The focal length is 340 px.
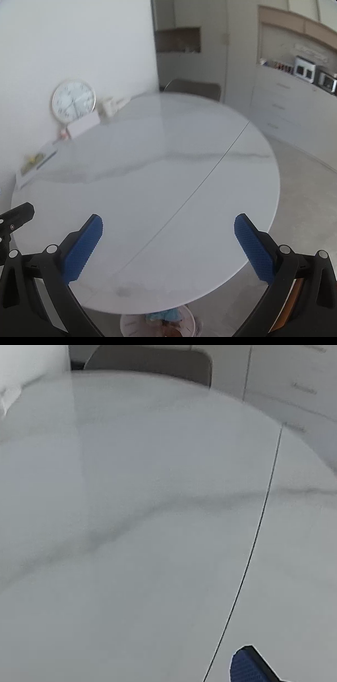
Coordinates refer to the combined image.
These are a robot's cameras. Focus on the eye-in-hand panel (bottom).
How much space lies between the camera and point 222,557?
0.467 meters

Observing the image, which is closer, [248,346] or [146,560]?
[146,560]

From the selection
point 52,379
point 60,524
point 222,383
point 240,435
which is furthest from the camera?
point 222,383

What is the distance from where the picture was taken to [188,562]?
0.456 meters

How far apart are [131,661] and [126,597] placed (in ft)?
0.283

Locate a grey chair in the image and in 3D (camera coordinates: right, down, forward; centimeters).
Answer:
(149, 358), at (-4.2, -54.2, 110.3)

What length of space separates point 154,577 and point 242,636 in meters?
0.136

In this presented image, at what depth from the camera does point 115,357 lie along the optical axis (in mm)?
1129

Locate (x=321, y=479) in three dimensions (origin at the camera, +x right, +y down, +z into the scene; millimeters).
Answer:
(316, -76, 644)

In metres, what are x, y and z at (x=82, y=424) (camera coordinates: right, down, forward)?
(-0.191, -0.211, 0.760)

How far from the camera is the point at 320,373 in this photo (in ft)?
6.270

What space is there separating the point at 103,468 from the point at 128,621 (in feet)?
1.058

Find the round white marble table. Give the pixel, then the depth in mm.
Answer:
[100,559], 449 mm

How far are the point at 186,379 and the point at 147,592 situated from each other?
0.839 metres

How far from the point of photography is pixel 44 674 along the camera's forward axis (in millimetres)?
317

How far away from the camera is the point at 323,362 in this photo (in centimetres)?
185.7

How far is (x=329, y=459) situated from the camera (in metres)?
2.253

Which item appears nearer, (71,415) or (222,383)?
(71,415)

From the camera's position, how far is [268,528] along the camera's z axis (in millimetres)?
520
